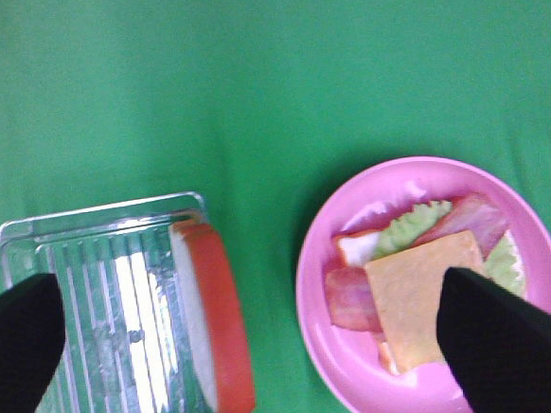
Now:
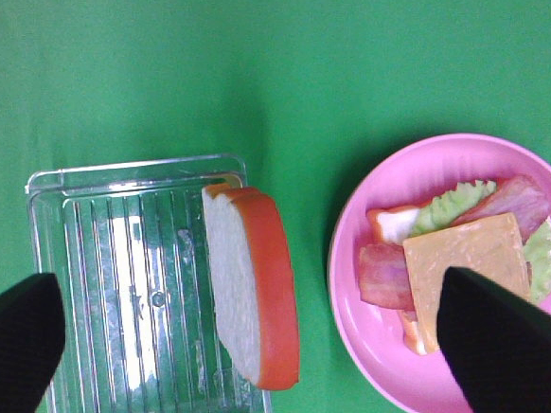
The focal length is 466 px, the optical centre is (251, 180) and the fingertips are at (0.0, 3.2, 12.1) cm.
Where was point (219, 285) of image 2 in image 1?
[187, 319]
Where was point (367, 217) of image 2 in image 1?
[332, 242]
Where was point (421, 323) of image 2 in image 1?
[391, 343]
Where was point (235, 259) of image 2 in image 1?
[190, 294]
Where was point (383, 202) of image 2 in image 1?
[347, 226]
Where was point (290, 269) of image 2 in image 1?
[237, 300]
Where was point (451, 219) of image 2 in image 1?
[411, 240]
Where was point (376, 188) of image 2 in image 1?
[338, 213]
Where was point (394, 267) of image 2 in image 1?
[360, 290]
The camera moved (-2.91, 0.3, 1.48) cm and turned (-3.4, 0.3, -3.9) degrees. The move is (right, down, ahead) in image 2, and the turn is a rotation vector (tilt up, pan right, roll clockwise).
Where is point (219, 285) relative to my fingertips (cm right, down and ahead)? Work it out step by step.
In image 1: (187, 319)
Lens distortion: small
Without the rotation = (187, 319) rotated by (3.4, -0.3, 3.9) degrees = (177, 285)
Parallax in x = 177 - 219 = -42 px
Pixels from centre = 177 - 251 = -74 px
Depth = (focal length × move right - pixels from centre × move ahead) / parallax = (466 × (-2.91) - (-74) × 1.48) / (-42) = (-1356.06 - (-109.52)) / (-42) = -1246.54 / (-42) = 29.7 cm
Right of the camera = (x - centre x) × depth / focal length = (219 - 251) × 29.7 / 466 = -2.0 cm
Down from the camera = (y - centre y) × depth / focal length = (285 - 180) × 29.7 / 466 = 6.7 cm
Offset = (right, down, depth) - fingertips = (-2.0, 6.7, 29.7) - (0.0, 3.2, 12.1) = (-2.0, 3.5, 17.6) cm
Would the fingertips close on that exact spot? no
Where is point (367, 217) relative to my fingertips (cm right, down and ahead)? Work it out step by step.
In image 1: (332, 242)
Lens distortion: small
Without the rotation = (332, 242) rotated by (3.4, -0.3, 3.9) degrees = (326, 219)
Parallax in x = 326 - 367 = -41 px
Pixels from centre = 326 - 251 = 75 px
Depth = (focal length × move right - pixels from centre × move ahead) / parallax = (466 × (-2.91) - 75 × 1.48) / (-41) = (-1356.06 - 111) / (-41) = -1467.06 / (-41) = 35.8 cm
Right of the camera = (x - centre x) × depth / focal length = (367 - 251) × 35.8 / 466 = 8.9 cm
Down from the camera = (y - centre y) × depth / focal length = (217 - 180) × 35.8 / 466 = 2.8 cm
Offset = (right, down, depth) - fingertips = (8.9, 2.8, 35.8) - (0.0, 3.2, 12.1) = (8.9, -0.4, 23.7) cm
Would the fingertips close on that exact spot? no
